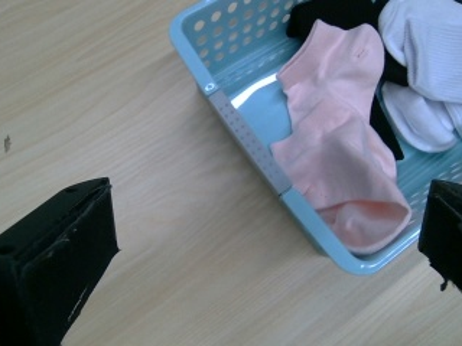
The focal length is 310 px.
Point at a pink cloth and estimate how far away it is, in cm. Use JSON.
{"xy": [334, 157], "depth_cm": 26.4}
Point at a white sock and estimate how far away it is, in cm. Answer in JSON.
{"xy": [419, 117], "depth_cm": 27.0}
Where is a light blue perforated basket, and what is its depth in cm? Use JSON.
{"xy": [234, 46], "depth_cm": 28.2}
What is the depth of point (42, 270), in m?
0.06
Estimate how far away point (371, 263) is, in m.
0.18
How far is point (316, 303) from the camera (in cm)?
24.9
